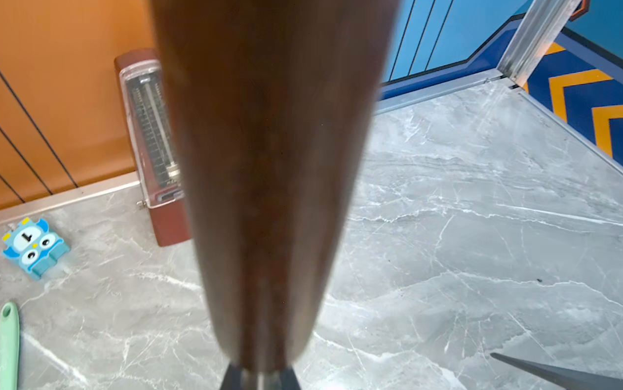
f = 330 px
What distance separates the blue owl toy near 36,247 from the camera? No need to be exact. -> around 14 inches
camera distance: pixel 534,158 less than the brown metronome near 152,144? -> no
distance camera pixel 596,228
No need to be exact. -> around 19 inches
